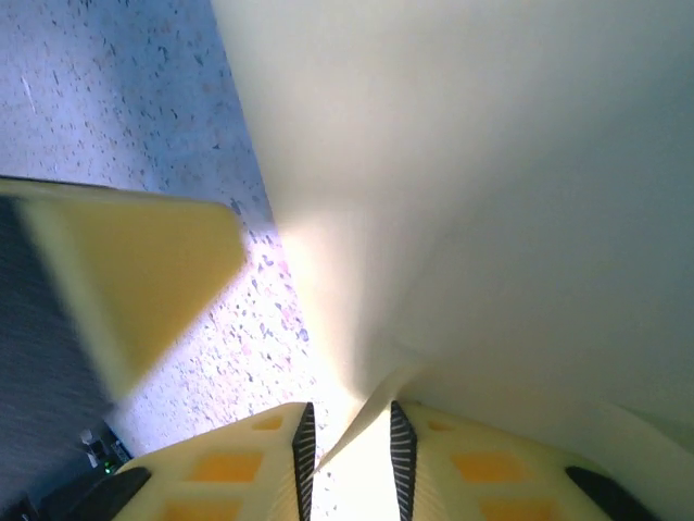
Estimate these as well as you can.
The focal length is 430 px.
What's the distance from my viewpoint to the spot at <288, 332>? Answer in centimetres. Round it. 11
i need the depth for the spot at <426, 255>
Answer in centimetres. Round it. 7
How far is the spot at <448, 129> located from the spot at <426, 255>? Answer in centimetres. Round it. 2
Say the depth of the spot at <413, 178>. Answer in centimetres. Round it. 7
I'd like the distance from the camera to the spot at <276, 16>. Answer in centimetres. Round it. 8
